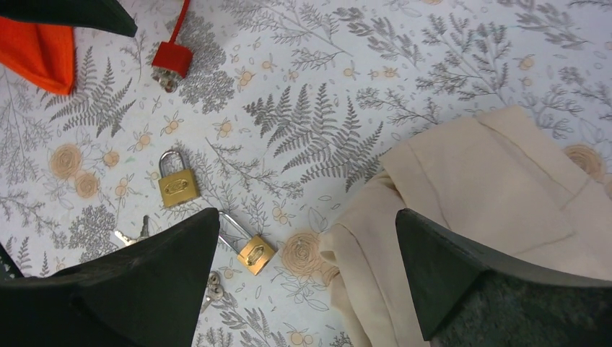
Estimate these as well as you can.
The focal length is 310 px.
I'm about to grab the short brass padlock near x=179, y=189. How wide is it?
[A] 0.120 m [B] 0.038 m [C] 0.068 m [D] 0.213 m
[B] 0.038 m
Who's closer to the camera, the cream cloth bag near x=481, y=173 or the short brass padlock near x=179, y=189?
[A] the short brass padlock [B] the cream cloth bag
[B] the cream cloth bag
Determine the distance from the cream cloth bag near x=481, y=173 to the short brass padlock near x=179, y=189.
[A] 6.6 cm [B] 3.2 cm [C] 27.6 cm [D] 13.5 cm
[C] 27.6 cm
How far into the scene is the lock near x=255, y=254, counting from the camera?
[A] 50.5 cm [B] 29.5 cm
[B] 29.5 cm
